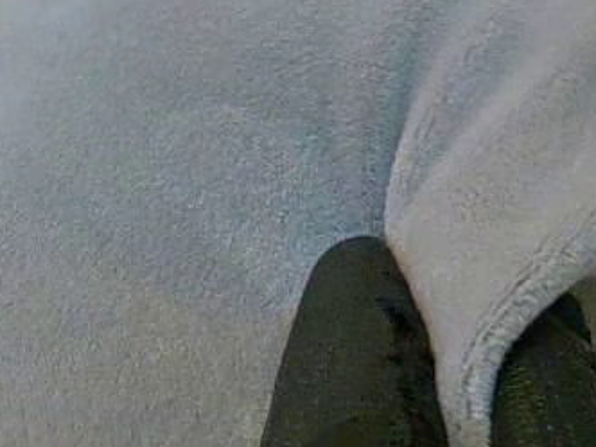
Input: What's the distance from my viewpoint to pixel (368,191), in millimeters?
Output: I'd estimate 100 millimeters.
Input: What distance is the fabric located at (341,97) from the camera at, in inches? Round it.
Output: Roughly 4 inches.
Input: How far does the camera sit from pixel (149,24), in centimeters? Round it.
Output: About 12 centimeters.
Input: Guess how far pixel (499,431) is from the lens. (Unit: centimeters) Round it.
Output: It's roughly 6 centimeters from the lens.
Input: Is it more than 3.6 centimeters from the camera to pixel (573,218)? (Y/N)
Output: Y
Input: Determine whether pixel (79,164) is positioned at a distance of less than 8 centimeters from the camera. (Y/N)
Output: N
